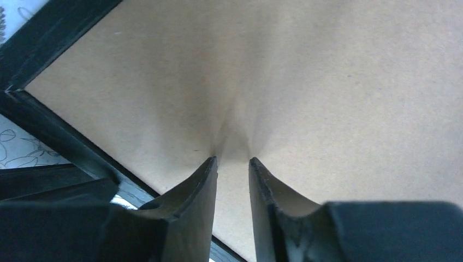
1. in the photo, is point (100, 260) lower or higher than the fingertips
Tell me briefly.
In the photo, point (100, 260) appears lower than the fingertips.
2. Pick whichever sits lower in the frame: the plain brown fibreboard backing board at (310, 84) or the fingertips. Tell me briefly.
The fingertips are lower in the frame.
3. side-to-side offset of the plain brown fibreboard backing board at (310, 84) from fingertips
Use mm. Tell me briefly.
Maybe 46mm right.
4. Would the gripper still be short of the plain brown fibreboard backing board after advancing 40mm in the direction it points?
No
